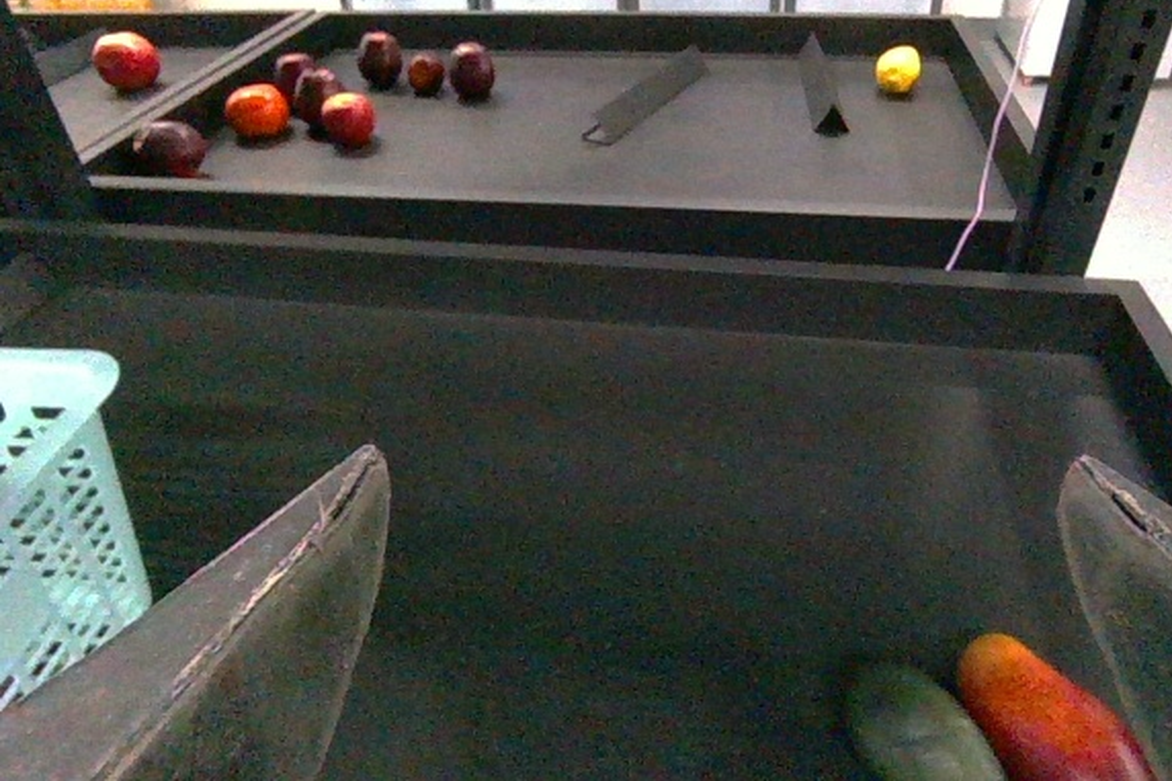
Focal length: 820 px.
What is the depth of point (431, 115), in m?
1.285
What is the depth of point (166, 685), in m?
0.062
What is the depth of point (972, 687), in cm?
46.0
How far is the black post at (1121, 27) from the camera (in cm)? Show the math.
Physical size ~ 7.5 cm
Edge pixels: (1069, 9), (1164, 43)
Apparent size = sqrt((1164 - 1069)**2 + (43 - 9)**2) = 101 px
Distance = focal length * physical size / apparent size = 820 * 7.5 / 101 = 60.9 cm
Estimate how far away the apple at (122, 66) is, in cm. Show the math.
Physical size ~ 9.7 cm
Edge pixels: (114, 85), (138, 35)
Apparent size = sqrt((138 - 114)**2 + (85 - 35)**2) = 55 px
Distance = focal length * physical size / apparent size = 820 * 9.7 / 55 = 144.6 cm
